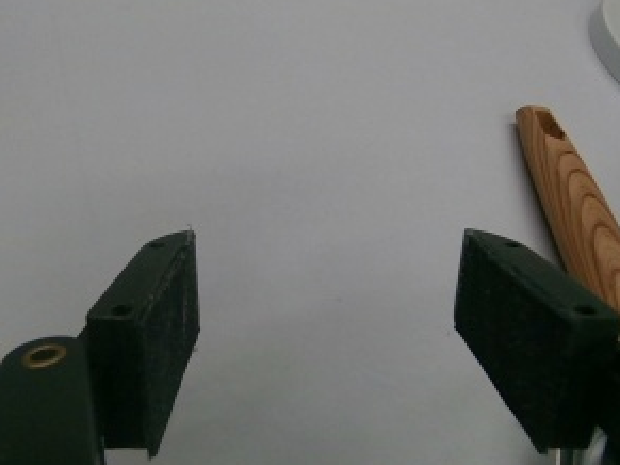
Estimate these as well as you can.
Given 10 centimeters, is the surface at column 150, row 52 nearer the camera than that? no
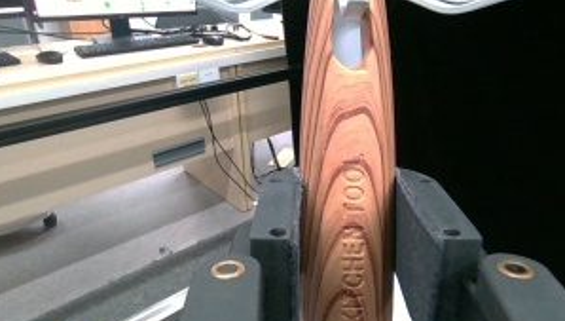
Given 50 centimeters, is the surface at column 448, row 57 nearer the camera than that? no
